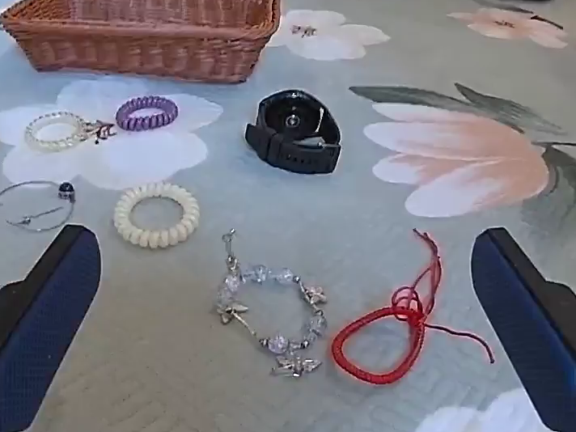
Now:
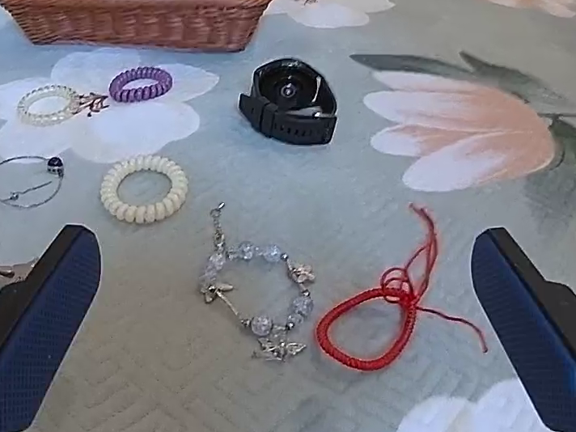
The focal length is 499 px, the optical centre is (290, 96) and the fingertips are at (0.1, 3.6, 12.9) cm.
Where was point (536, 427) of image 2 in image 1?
out of view
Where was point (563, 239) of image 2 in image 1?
[559, 258]
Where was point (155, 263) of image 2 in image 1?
[171, 286]
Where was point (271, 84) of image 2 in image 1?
[276, 115]
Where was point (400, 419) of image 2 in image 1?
[414, 429]
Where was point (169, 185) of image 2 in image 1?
[181, 211]
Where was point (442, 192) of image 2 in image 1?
[443, 217]
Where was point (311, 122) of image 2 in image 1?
[316, 152]
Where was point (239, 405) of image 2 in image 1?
[261, 419]
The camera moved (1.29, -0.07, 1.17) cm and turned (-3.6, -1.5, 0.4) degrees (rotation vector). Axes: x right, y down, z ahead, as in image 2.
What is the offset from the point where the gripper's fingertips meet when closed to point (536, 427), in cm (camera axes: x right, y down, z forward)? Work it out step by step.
Match in image 1: out of view, so can't triangulate
Estimated depth ≈ 14.7 cm
Right of the camera ≈ 9.8 cm
Down from the camera ≈ 13.1 cm
Offset = (right, down, depth) − fingertips = (9.8, 13.1, 14.7) − (0.1, 3.6, 12.9) = (9.7, 9.5, 1.8) cm
Is that point where the fingertips would close? no
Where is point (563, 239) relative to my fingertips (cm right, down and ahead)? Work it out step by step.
Match in image 1: (559, 258)
Lens distortion: too large to triangulate
Estimated depth ≈ 24.4 cm
Right of the camera ≈ 15.5 cm
Down from the camera ≈ 8.1 cm
Offset = (right, down, depth) − fingertips = (15.5, 8.1, 24.4) − (0.1, 3.6, 12.9) = (15.4, 4.5, 11.5) cm
Is that point where the fingertips would close? no
